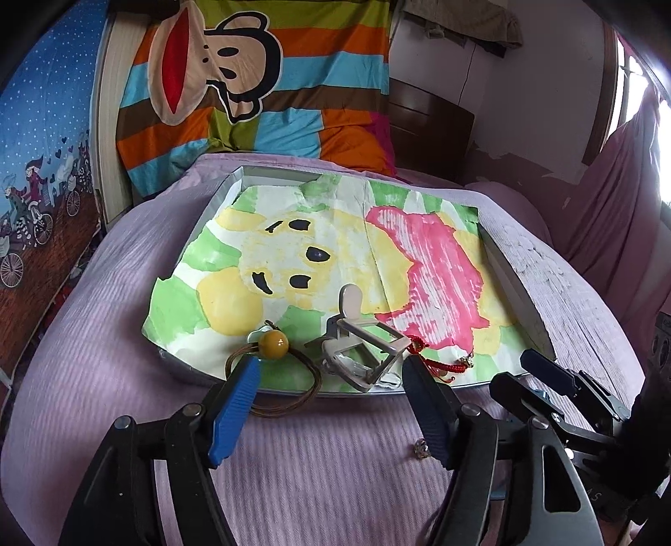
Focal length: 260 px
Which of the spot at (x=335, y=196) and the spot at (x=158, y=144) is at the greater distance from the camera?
the spot at (x=158, y=144)
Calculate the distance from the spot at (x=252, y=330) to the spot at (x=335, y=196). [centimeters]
around 19.8 cm
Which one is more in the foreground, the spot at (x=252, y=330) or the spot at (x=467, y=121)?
the spot at (x=252, y=330)
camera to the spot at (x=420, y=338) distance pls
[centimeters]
around 20.3 cm
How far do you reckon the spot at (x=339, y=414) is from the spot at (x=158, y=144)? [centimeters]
around 115.8 cm
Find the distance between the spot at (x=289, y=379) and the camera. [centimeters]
around 15.3 cm
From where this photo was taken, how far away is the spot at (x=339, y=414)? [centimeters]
around 14.7 cm
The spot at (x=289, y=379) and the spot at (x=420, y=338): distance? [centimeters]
around 11.3 cm
